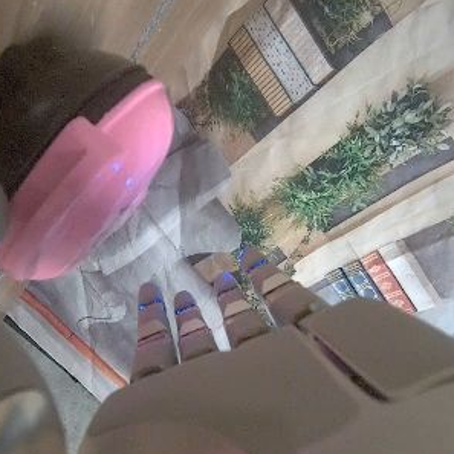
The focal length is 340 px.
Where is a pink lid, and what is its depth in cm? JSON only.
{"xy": [81, 191], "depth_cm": 12.5}
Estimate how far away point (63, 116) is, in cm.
13.2
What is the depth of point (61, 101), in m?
0.134
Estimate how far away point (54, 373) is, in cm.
103.8
